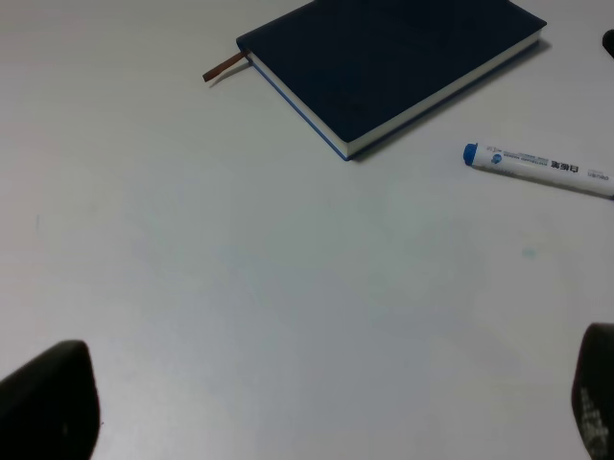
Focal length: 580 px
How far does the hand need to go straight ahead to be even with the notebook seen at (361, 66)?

roughly 15.2 in

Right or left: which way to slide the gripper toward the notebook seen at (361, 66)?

right

